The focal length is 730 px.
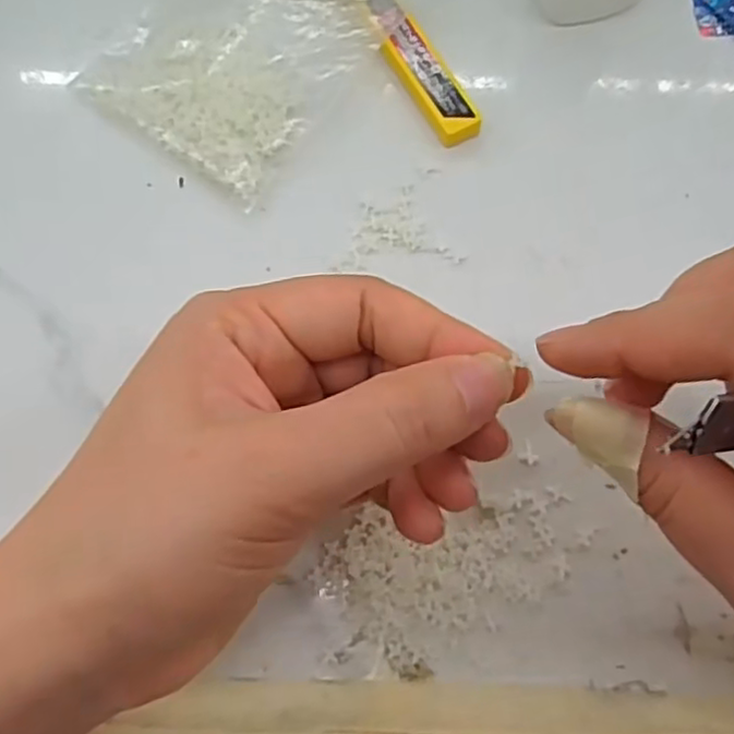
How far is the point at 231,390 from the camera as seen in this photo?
0.534ft

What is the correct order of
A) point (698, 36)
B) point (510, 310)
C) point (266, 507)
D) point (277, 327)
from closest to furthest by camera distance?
1. point (266, 507)
2. point (277, 327)
3. point (510, 310)
4. point (698, 36)

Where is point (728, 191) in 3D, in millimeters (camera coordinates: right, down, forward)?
(126, -62, 248)

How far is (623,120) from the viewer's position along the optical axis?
261 millimetres

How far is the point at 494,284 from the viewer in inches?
9.55

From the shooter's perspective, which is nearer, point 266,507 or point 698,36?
point 266,507

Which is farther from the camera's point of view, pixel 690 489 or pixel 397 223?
pixel 397 223

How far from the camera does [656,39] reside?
27.0 centimetres

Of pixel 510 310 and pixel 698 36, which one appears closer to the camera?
pixel 510 310

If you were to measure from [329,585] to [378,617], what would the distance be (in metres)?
0.017

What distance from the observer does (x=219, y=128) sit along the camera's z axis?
25.4 cm

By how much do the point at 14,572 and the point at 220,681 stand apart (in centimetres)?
8.4

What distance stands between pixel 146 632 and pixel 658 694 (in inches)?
5.62

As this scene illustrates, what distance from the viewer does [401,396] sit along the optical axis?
149mm

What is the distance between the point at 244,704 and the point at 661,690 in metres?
0.116

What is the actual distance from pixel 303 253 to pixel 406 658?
131 mm

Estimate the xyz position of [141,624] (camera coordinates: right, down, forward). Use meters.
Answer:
(-0.043, 0.049, 0.143)

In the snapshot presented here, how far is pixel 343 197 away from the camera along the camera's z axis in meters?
0.251

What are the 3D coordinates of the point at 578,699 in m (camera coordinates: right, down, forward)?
(0.058, 0.091, 0.204)

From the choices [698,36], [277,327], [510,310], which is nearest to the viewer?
[277,327]

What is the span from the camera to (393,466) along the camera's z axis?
0.483 ft

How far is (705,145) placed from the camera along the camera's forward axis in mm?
254

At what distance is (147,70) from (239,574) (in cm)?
20.2
